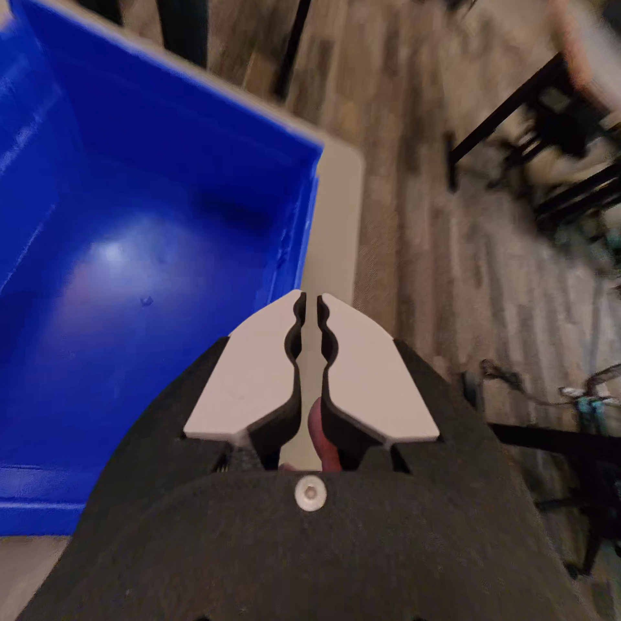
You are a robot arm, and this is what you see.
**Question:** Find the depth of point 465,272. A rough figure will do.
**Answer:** 65 inches.

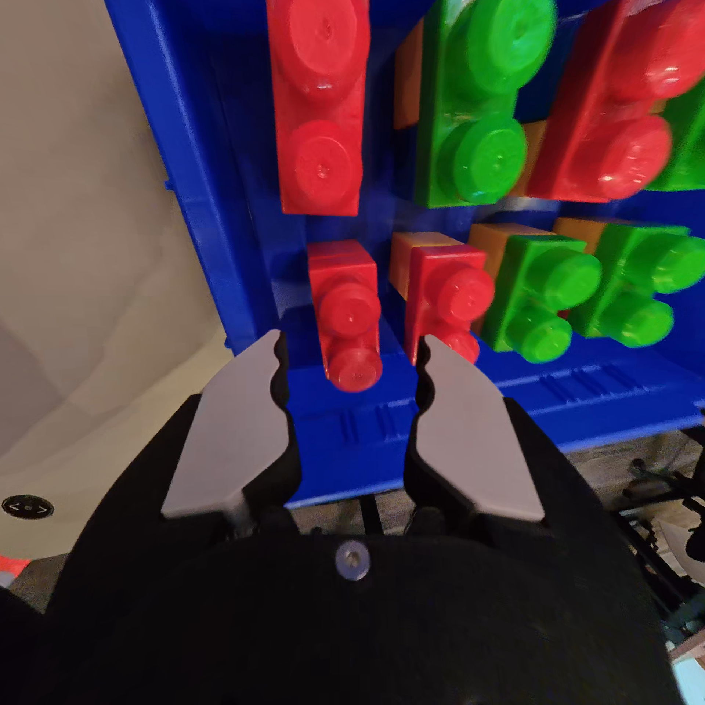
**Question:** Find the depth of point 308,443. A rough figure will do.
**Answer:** 7 inches.

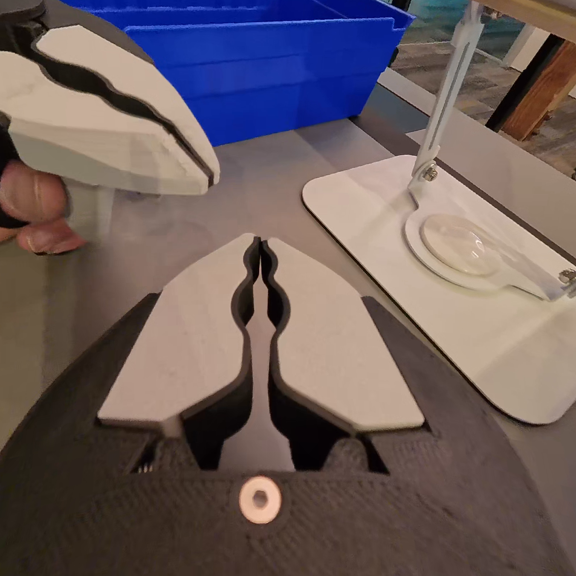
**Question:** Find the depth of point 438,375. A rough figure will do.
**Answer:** 3 inches.

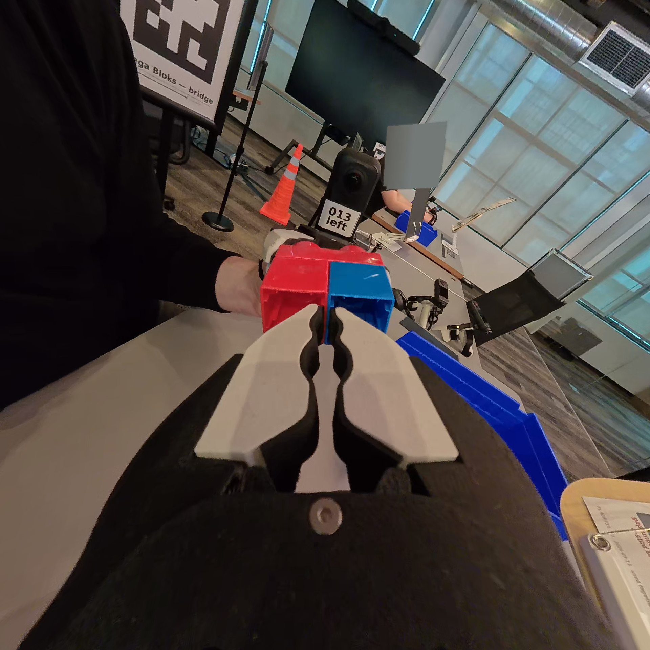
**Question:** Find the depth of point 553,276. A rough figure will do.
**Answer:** 63 inches.

